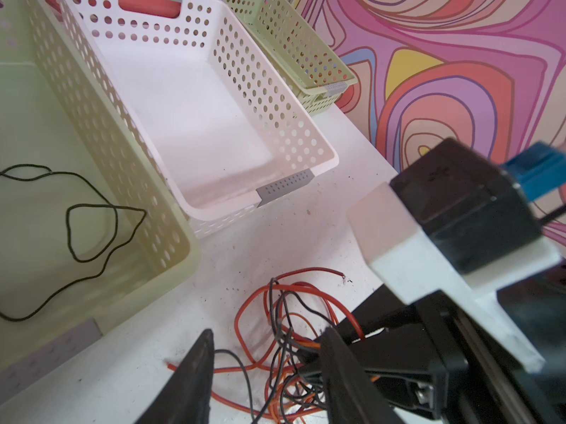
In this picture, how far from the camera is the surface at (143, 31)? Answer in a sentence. The surface at (143, 31) sits about 301 mm away.
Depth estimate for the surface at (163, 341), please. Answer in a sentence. The depth is 189 mm.
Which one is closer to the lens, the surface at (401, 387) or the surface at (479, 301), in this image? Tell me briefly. Going with the surface at (479, 301).
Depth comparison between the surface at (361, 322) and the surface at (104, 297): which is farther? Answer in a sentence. The surface at (104, 297) is the farther one.
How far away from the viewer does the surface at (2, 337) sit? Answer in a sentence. It's 142 mm away.
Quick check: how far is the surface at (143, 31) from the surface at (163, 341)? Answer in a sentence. It comes to 354 mm.
